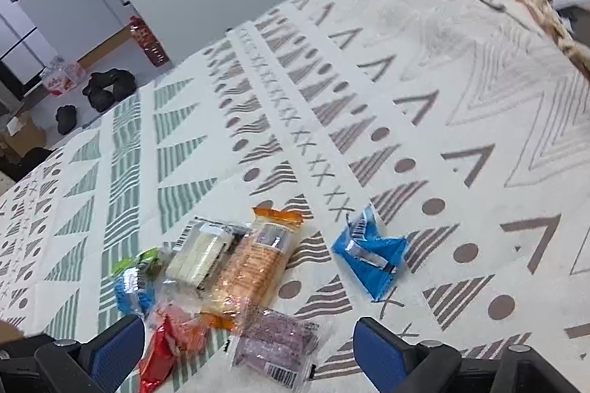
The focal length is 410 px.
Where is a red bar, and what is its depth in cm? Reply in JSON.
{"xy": [162, 356], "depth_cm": 27.4}
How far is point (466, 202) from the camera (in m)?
0.247
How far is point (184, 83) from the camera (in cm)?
55.9
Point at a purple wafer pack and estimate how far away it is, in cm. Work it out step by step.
Position in the image: (278, 345)
Edges: (243, 330), (310, 361)
Size in pixels = √((310 − 243)² + (361 − 330)²) = 74 px
Physical size ≈ 4.6 cm
Depth = focal length × physical size / size in pixels = 410 × 4.6 / 74 = 25.5 cm
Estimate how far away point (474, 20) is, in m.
0.296
